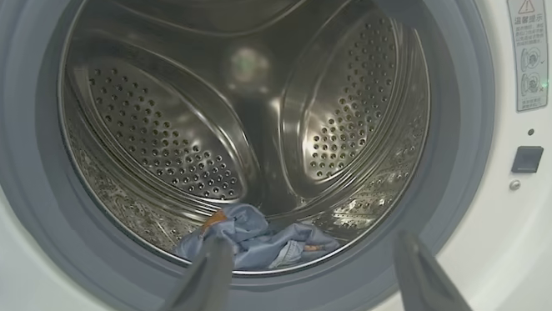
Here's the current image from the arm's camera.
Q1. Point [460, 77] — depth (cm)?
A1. 25.6cm

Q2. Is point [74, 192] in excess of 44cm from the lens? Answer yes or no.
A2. no

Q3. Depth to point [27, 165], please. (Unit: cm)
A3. 25.0cm

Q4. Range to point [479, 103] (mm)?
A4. 263mm

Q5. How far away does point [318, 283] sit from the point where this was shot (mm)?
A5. 349mm

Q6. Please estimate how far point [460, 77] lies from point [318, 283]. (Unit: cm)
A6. 20.3cm

